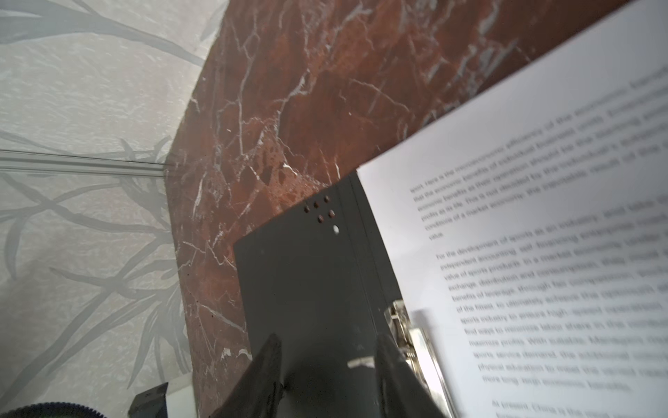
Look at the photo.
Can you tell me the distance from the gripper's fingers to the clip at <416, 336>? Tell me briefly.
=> From the fingertips, the distance to the clip at <416, 336> comes to 10.1 centimeters.
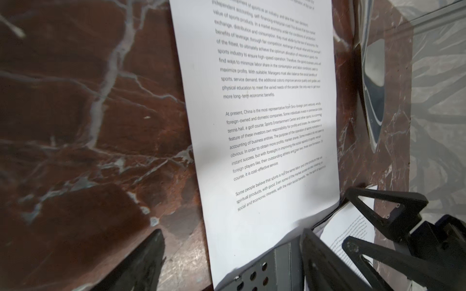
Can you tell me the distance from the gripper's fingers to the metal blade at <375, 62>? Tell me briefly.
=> From the fingertips, the distance to the metal blade at <375, 62> comes to 32.1 centimeters.
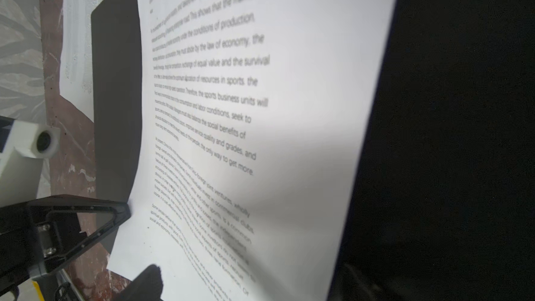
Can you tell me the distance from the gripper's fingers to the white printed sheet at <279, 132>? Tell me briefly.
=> From the fingertips, the distance to the white printed sheet at <279, 132> comes to 6.3 centimeters.
